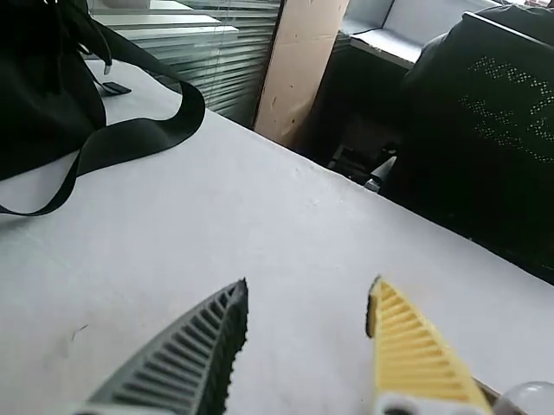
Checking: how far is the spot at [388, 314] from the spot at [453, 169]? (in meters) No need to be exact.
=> 0.42
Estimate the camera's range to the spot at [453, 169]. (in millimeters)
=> 475
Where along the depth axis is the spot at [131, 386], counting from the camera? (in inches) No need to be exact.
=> 3
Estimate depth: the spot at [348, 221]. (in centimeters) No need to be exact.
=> 33
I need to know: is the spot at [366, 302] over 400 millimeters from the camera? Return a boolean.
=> False
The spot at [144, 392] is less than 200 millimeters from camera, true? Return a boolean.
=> True
